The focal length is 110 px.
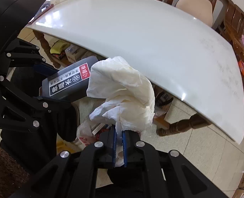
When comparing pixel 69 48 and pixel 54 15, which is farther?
pixel 69 48

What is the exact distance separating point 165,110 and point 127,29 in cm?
35.1

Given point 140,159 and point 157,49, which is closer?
point 140,159

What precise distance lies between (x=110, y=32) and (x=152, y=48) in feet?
0.321

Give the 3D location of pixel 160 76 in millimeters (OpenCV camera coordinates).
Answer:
(65, -37, 174)

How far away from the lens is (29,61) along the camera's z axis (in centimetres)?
10.0

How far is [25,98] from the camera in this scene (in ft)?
0.252

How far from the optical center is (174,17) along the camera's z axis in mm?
277

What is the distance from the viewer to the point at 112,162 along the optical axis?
0.065 metres

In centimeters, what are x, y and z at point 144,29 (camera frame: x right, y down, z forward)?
(5.5, -16.3, 21.9)

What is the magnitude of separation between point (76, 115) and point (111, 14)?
0.573 meters

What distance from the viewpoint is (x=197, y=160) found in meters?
0.573

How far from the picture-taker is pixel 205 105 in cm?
15.8

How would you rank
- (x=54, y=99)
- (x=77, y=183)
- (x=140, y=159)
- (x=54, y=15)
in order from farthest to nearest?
(x=54, y=15)
(x=54, y=99)
(x=140, y=159)
(x=77, y=183)

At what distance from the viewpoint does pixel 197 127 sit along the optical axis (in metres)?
0.309

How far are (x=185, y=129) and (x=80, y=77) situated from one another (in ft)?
1.395

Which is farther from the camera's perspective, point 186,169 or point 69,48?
point 69,48

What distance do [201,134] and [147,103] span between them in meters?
0.847

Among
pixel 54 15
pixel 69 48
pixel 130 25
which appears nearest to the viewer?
pixel 130 25

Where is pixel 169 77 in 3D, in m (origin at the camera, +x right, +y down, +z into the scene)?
(0.081, -0.036, 0.172)

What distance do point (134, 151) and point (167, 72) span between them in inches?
5.85

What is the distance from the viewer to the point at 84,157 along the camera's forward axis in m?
0.061

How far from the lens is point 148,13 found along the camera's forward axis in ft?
0.862
